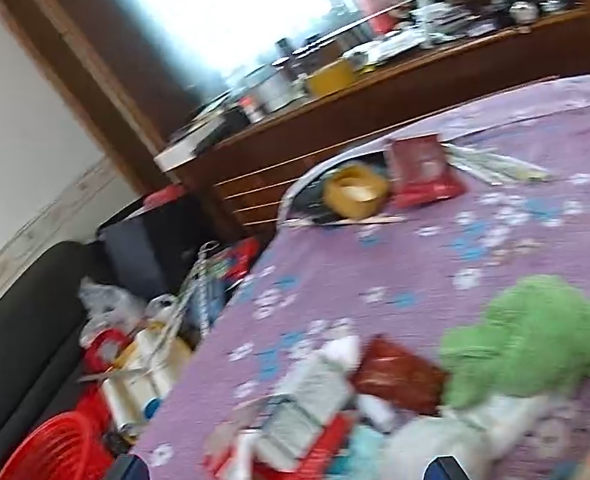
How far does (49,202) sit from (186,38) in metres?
0.782

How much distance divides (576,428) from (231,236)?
136.8 cm

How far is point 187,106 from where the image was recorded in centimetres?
147.4

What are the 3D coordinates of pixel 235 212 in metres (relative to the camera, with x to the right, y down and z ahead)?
(-0.182, -0.086, 1.429)

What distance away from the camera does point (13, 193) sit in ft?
4.857

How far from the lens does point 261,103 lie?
1.133 meters

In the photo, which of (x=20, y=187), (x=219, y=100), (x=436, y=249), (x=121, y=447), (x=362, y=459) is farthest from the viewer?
(x=20, y=187)

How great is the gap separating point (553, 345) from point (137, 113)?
1.384 metres

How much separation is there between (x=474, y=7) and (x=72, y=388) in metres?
1.400

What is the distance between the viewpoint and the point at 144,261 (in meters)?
1.326

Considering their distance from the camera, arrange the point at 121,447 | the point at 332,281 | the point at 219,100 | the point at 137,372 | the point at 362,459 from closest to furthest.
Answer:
1. the point at 362,459
2. the point at 332,281
3. the point at 121,447
4. the point at 137,372
5. the point at 219,100

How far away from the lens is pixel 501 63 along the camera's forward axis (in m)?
0.751

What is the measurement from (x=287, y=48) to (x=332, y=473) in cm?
104.0

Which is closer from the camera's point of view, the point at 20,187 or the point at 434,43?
the point at 434,43

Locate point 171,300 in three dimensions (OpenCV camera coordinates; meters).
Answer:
(-0.346, 0.163, 1.260)

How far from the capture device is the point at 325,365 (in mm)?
290

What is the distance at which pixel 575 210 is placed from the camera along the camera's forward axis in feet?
1.236

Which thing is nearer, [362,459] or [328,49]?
[362,459]

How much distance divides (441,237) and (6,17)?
166.2cm

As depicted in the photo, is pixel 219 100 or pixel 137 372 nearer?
pixel 137 372

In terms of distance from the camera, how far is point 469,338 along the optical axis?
24.8 cm

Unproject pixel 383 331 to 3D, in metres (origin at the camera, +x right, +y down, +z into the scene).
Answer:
(0.076, 0.077, 0.388)

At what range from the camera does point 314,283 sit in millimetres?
512
